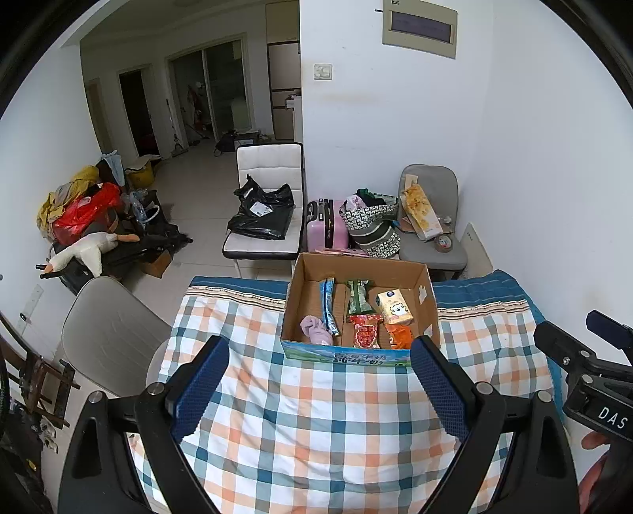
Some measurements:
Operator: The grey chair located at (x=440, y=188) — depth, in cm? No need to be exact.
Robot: Approximately 123 cm.
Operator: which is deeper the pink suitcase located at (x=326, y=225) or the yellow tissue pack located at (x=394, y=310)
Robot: The pink suitcase.
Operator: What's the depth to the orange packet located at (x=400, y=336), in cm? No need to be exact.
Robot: Approximately 51 cm.
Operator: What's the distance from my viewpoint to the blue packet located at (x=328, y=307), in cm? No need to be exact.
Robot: Approximately 60 cm.
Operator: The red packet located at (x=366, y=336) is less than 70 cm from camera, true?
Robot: Yes.
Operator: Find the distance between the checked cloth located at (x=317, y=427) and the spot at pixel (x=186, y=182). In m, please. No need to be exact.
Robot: Approximately 3.31 m.
